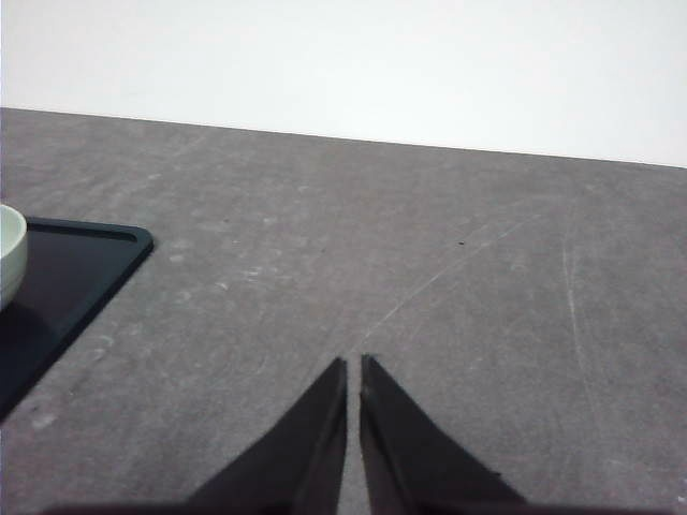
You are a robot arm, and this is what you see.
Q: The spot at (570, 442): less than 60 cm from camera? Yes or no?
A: yes
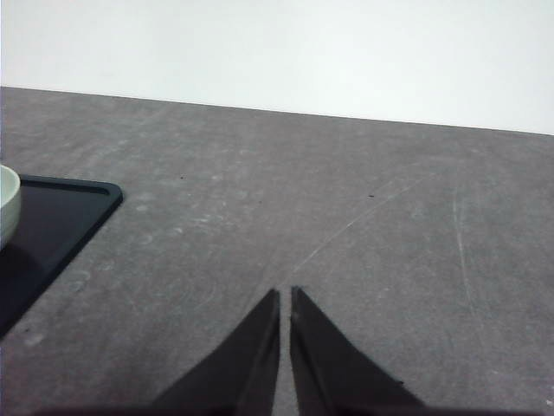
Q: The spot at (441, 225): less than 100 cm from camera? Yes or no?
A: yes
